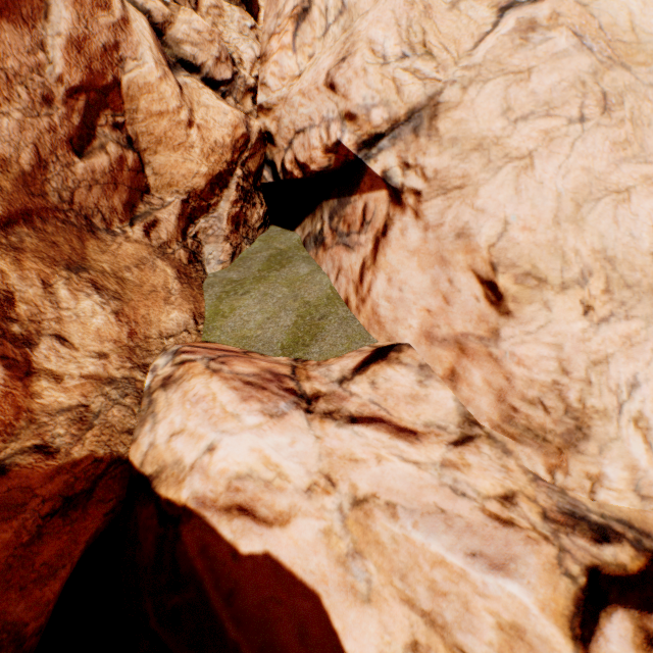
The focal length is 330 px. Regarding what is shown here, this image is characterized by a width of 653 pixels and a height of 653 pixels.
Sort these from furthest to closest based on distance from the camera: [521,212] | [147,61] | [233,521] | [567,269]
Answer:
[147,61] > [521,212] > [567,269] > [233,521]

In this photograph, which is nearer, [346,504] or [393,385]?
[346,504]

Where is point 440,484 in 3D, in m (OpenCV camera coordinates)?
(2.32, 3.21, 6.65)

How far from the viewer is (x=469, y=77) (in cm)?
842

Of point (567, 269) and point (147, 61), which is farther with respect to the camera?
point (147, 61)

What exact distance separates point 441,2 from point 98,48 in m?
9.37

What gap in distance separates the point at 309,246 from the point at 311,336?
5.32 m

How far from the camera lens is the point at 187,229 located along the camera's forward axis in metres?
11.6

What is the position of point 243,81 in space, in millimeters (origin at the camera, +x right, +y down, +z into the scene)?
(-2949, -8702, 11578)

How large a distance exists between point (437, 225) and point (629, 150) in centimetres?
461

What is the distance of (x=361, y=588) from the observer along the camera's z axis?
574 centimetres

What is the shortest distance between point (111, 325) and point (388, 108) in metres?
9.03

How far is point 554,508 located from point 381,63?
1146 cm

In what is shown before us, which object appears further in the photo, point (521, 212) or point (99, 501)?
point (521, 212)

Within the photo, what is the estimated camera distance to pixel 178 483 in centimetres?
600

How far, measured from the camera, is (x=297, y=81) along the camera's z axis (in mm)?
10875

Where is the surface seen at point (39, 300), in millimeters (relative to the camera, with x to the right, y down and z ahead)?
(-5261, -477, 5980)

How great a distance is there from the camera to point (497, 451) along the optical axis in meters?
7.36

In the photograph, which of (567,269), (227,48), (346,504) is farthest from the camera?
(227,48)

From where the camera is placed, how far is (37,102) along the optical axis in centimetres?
641

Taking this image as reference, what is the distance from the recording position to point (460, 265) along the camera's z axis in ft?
26.2

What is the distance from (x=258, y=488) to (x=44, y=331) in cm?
487

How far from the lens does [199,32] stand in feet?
31.8
